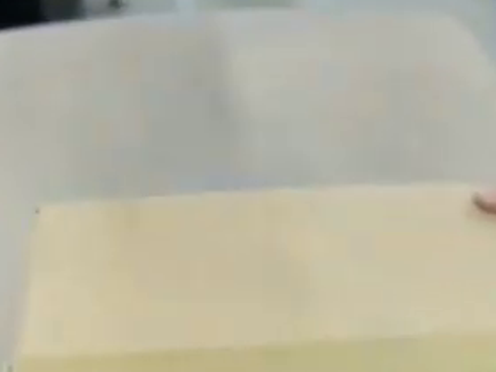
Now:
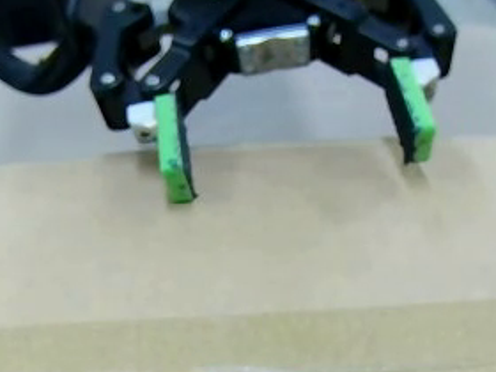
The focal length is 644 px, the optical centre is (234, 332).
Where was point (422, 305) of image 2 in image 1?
[388, 329]
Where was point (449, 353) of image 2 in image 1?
[406, 366]
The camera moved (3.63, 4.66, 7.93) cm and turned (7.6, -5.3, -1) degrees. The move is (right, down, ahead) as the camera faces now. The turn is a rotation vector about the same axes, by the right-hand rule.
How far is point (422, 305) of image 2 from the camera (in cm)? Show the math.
In image 1: (388, 329)
Lens distortion: too large to triangulate
Depth ≈ 20.0 cm
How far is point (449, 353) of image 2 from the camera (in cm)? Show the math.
In image 1: (406, 366)
Lens distortion: too large to triangulate
Depth ≈ 18.6 cm
